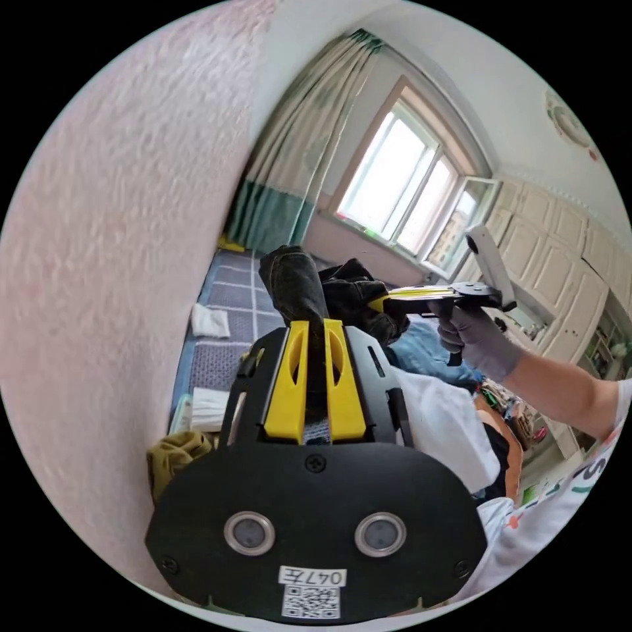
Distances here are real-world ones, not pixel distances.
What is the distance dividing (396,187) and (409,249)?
1.034 metres

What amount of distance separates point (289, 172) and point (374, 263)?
69.10 inches

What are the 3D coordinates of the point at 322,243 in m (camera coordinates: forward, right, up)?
(2.202, 0.054, 0.952)

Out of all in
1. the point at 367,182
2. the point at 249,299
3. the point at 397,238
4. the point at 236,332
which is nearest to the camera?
the point at 236,332

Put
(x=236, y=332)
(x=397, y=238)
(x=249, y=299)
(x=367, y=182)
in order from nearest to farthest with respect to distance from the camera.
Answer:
(x=236, y=332), (x=249, y=299), (x=367, y=182), (x=397, y=238)

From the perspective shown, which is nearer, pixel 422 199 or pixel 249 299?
pixel 249 299

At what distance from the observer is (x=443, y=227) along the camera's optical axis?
99.34 inches

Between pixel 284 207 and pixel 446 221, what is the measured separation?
2.772 m

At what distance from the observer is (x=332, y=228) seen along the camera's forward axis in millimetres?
2111

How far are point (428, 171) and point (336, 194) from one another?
1775 millimetres

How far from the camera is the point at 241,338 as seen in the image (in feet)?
2.847

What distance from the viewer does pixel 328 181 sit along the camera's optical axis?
5.534 feet

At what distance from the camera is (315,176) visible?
1.423 metres

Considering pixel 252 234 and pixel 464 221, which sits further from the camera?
pixel 464 221

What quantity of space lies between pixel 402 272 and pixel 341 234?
1314mm

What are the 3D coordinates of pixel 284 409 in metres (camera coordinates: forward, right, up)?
(0.068, -0.014, -0.036)

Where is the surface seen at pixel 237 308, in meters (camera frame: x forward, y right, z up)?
(1.012, -0.463, 0.067)

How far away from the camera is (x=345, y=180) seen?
1729 mm

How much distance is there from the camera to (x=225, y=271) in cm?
124.9

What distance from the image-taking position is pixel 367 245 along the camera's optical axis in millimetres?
2397

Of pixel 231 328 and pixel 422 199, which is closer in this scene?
pixel 231 328

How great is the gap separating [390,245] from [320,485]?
294.0 centimetres

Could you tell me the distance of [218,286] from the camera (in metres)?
1.091
